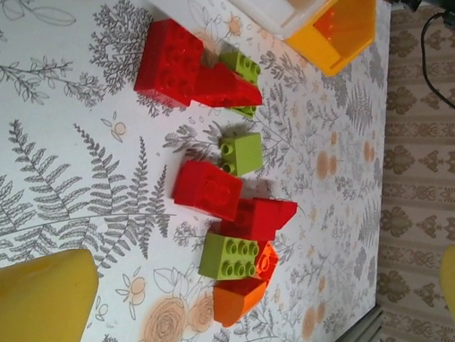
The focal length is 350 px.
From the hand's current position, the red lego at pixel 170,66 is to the left.
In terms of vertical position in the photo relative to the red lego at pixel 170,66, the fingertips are further down.
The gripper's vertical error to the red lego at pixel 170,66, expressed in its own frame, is 0.016 m up.
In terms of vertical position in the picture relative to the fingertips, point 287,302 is further down.
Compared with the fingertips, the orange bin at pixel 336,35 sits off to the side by 0.086 m to the right.
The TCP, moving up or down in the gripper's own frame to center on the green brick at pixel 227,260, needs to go 0.130 m down.
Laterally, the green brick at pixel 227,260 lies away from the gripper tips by 0.028 m to the left.
